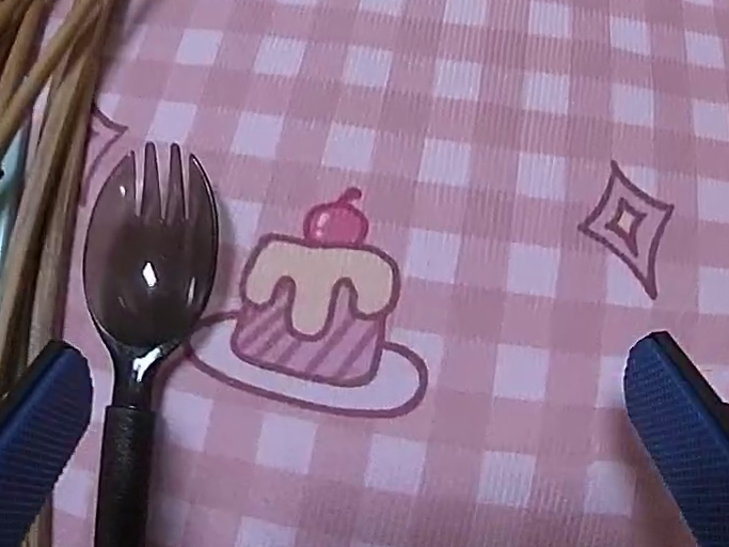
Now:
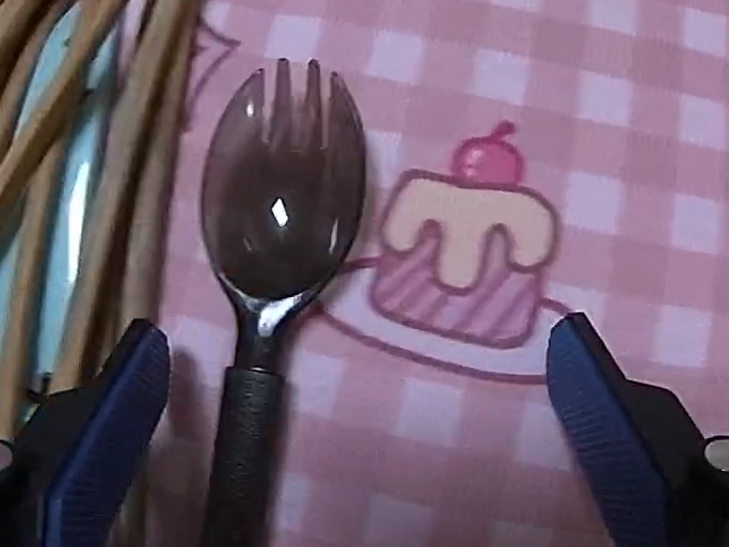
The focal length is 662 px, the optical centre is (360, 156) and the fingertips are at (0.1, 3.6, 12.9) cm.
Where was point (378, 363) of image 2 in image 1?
[240, 401]
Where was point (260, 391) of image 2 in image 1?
[135, 426]
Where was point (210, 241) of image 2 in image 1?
[92, 300]
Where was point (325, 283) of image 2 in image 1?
[188, 333]
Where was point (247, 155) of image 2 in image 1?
[122, 226]
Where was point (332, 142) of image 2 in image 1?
[193, 213]
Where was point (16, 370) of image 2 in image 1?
out of view
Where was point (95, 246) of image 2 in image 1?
[5, 304]
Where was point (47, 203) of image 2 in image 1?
out of view
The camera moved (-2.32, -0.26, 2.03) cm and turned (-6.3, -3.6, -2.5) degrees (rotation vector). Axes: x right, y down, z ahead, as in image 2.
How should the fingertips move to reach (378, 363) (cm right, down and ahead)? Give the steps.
Match in image 1: (240, 401)
Lens distortion: too large to triangulate
Depth by eye ≈ 12.5 cm
Right of the camera ≈ 0.3 cm
Down from the camera ≈ 4.1 cm
From the fingertips = (right, down, depth) - fingertips = (0.3, 4.1, 12.5) - (0.1, 3.6, 12.9) = (0.2, 0.5, -0.4) cm
Between the fingers? yes
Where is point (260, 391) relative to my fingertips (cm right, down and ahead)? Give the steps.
Match in image 1: (135, 426)
Lens distortion: too large to triangulate
Depth by eye ≈ 12.0 cm
Right of the camera ≈ -1.9 cm
Down from the camera ≈ 4.5 cm
From the fingertips = (right, down, depth) - fingertips = (-1.9, 4.5, 12.0) - (0.1, 3.6, 12.9) = (-2.0, 0.9, -0.9) cm
Between the fingers? maybe
